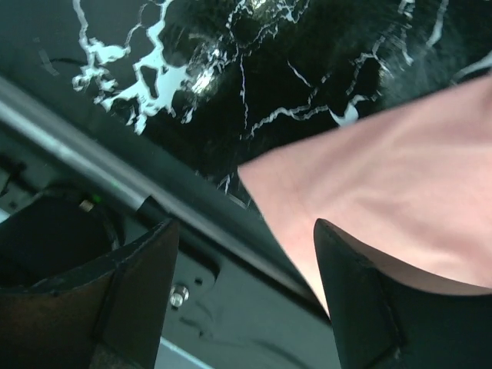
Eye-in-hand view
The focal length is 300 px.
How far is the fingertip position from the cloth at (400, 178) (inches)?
Distance is 3.4 inches.
